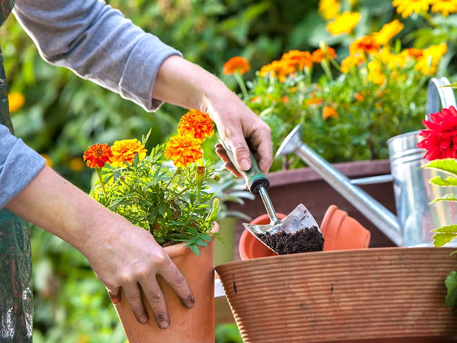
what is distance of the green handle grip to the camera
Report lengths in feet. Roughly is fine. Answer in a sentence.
In this image, the depth of the green handle grip is roughly 5 ft.
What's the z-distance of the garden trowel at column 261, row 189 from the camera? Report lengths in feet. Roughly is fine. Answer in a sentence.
The garden trowel at column 261, row 189 sits 5 ft from the camera.
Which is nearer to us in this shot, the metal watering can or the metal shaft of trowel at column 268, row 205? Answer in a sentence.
Of the metal watering can and the metal shaft of trowel at column 268, row 205, the lower depth value goes to the metal shaft of trowel.
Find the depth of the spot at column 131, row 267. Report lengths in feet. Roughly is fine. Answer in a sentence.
The spot at column 131, row 267 has a depth from the camera of 4 ft.
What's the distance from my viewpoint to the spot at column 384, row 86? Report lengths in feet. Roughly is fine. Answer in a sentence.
The spot at column 384, row 86 sits 7 ft from the camera.
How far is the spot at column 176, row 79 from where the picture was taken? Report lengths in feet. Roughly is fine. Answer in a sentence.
The range from the camera to the spot at column 176, row 79 is 5 ft.
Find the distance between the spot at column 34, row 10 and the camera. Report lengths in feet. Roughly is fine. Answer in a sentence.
The depth of the spot at column 34, row 10 is 5 ft.
